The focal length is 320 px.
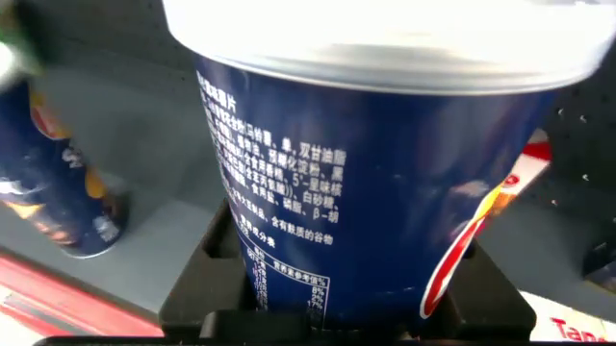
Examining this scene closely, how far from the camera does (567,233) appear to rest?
0.367m

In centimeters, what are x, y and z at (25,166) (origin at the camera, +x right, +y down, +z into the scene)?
(-19.4, -0.5, 21.3)

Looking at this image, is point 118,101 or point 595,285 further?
point 118,101

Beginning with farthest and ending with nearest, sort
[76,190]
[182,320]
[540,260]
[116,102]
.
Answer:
1. [116,102]
2. [540,260]
3. [76,190]
4. [182,320]

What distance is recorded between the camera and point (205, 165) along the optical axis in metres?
0.435

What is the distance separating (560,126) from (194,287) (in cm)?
34.8

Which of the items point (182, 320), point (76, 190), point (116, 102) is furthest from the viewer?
point (116, 102)

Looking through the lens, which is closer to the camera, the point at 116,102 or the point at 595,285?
the point at 595,285

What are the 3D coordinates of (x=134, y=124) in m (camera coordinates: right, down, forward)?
(-0.270, -0.077, 0.483)

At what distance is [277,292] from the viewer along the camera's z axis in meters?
0.069

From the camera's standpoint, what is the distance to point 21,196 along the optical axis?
0.750 feet

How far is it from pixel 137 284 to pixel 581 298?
47.5 cm

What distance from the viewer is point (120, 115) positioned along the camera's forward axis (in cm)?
49.2

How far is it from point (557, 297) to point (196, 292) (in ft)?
1.334

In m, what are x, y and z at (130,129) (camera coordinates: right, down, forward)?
(-0.273, -0.069, 0.478)

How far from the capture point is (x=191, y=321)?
0.223 feet

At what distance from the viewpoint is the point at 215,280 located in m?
0.077

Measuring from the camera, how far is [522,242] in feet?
1.217

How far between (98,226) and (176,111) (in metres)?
0.234

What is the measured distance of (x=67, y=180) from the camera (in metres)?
0.250

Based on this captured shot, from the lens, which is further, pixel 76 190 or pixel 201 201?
pixel 201 201

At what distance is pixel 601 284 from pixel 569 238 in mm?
53

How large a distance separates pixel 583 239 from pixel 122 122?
64.0 centimetres
